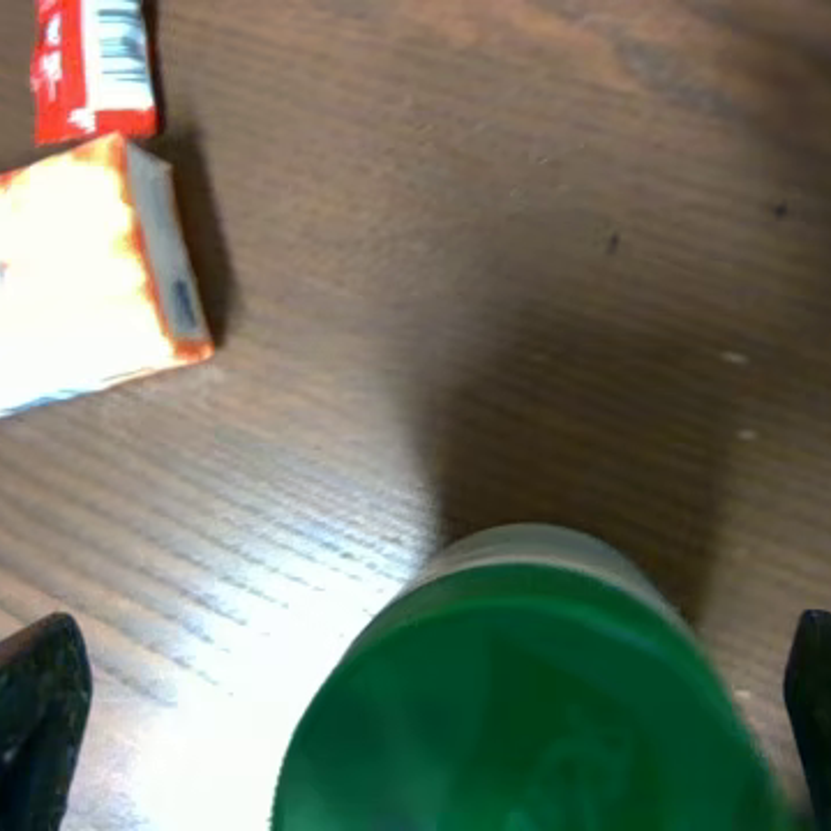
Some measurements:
Prompt: Tell me whether the green lid located at [520, 712] needs to go down or up in the image to reach the red stick pack located at [91, 58].
Response: Up.

Prompt: When the green lid located at [520, 712] is moved to the red stick pack located at [91, 58], does it go right or left in the photo?
Response: Left.

Prompt: Will moving the gripper forward by 0.066m undershoot the red stick pack located at [91, 58] at the fingertips?
Response: Yes.

